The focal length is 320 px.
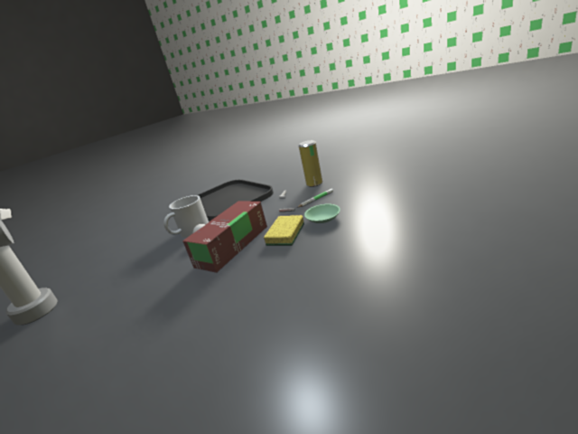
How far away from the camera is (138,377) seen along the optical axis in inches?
18.31

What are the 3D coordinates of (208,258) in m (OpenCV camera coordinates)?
(-0.166, 0.084, 0.660)

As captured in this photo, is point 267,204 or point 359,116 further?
point 359,116

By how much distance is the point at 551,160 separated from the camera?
812mm

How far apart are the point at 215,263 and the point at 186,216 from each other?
0.736 feet

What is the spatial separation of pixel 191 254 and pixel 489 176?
2.435ft

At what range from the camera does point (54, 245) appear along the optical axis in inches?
40.02

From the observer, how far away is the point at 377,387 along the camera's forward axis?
37.6 cm

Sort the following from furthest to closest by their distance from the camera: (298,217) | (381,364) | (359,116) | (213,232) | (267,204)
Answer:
(359,116), (267,204), (298,217), (213,232), (381,364)

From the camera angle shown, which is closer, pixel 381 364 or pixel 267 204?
pixel 381 364

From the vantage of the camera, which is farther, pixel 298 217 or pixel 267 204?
pixel 267 204

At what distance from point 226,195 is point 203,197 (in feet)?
0.30

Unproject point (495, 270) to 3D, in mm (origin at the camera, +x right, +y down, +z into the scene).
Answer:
(324, 84, 506)

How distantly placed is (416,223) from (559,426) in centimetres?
41.7

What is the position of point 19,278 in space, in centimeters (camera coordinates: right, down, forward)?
(-53.2, 12.2, 63.5)

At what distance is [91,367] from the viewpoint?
503 mm

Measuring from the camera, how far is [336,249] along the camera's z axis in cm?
65.7

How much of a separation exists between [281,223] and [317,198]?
181 mm

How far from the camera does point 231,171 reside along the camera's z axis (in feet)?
4.46

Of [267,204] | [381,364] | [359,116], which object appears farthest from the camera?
[359,116]

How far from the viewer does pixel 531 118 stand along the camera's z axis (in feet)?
3.75

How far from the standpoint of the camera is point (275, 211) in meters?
0.89

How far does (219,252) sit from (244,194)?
0.41m
